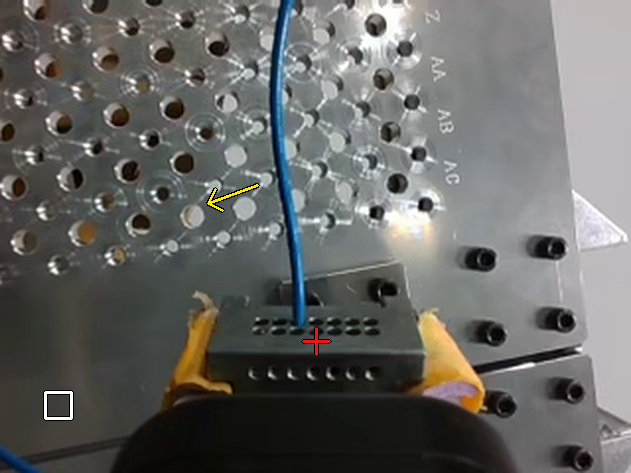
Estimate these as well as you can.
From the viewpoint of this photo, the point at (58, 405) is 21.7 centimeters away.
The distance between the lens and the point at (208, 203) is 22.2 centimeters.
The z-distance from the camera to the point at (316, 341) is 10.9 centimeters.
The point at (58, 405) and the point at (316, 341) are 15.0 centimeters apart.
